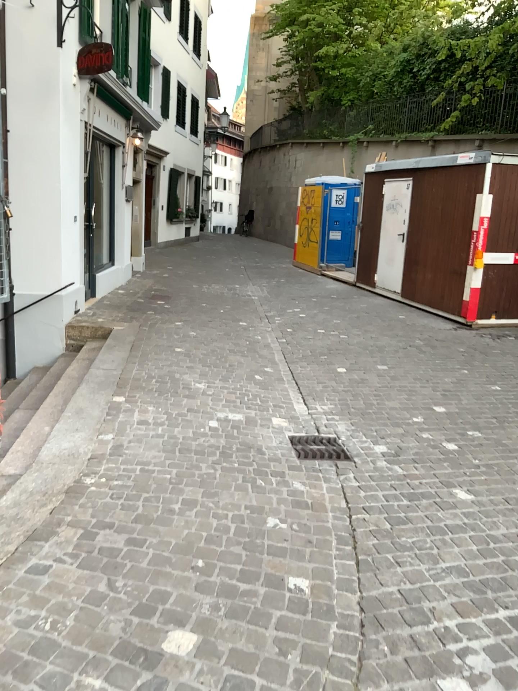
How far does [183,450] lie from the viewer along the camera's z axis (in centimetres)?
369

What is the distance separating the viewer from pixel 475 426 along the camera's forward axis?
4.53 meters

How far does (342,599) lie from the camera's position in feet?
7.91

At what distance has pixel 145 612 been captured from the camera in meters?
2.21

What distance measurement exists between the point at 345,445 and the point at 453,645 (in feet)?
6.43

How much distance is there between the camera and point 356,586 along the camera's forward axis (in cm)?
251

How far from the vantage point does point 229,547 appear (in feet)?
8.77

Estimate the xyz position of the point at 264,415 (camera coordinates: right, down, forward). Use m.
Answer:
(0.03, 0.57, 4.54)

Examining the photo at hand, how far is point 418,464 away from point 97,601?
2304 millimetres

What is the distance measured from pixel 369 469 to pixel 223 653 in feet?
6.13

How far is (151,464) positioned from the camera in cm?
343

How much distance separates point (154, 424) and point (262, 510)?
4.27ft

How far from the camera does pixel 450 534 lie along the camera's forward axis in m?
2.96

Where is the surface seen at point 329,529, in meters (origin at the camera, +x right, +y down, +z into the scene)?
(0.35, 0.95, 2.95)

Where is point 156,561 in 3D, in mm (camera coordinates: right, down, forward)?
(-451, 948, 2516)

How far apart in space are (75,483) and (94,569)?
778 mm

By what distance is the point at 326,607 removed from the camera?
2.36m
